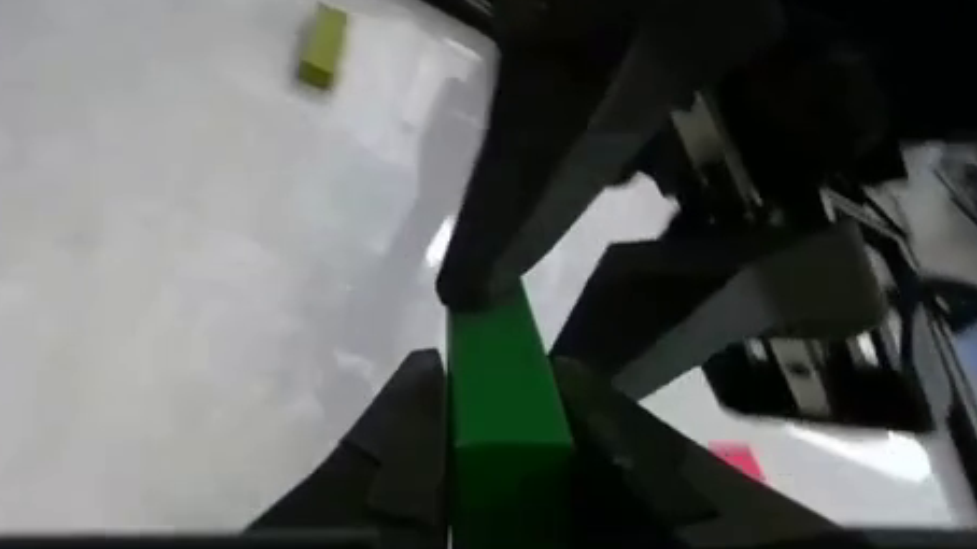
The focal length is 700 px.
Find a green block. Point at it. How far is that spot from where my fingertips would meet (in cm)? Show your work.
Where the fingertips would meet: at (484, 395), depth ≈ 10.9 cm
Green block: at (502, 405), depth ≈ 8.5 cm
Forward = object depth − fingertip depth = 8.5 − 10.9 = -2.4 cm
Right of the fingertips ≈ 0.0 cm
Down from the fingertips ≈ -0.3 cm
Distance = √(forward² + right² + down²) = √((-2.4)² + 0.0² + (-0.3)²) = 2.4 cm
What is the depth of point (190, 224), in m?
0.331
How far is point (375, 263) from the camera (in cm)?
36.3
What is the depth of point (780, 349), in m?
0.181
